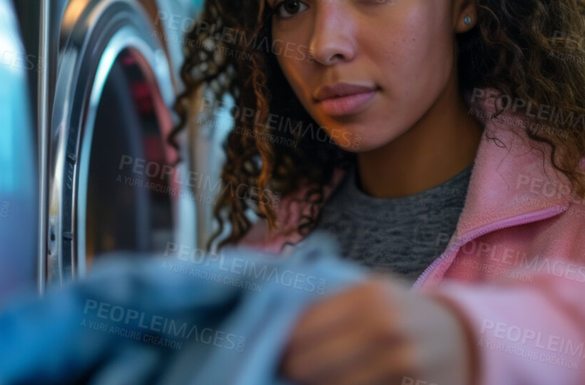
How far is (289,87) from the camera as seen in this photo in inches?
41.3

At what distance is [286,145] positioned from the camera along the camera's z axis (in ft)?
3.50

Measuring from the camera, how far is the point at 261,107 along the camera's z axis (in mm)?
1008

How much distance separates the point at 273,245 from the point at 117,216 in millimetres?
341

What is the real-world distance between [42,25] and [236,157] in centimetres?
37

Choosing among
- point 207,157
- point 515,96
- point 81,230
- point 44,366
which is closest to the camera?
point 44,366

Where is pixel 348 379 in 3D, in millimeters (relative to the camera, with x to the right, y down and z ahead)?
(23, 80, 333)

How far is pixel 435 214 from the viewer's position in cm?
83

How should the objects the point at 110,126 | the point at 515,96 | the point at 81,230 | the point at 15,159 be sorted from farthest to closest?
the point at 110,126 → the point at 81,230 → the point at 515,96 → the point at 15,159

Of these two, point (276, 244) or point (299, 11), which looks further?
point (276, 244)

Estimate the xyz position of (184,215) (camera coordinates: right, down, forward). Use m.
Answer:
(-0.19, 0.04, 1.36)

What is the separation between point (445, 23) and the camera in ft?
2.73

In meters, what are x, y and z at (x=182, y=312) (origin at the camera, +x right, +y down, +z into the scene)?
(-0.05, 0.05, 0.34)

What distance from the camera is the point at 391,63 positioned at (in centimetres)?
77

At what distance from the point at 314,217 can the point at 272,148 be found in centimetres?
12

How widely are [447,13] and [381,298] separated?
1.84 ft

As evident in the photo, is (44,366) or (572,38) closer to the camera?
(44,366)

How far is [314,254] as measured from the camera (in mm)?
373

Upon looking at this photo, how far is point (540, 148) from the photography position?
772 millimetres

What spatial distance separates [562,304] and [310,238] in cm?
58

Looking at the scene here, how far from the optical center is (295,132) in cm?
106

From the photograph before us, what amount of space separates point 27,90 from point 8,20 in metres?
0.08

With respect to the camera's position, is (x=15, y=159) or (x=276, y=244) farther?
(x=276, y=244)
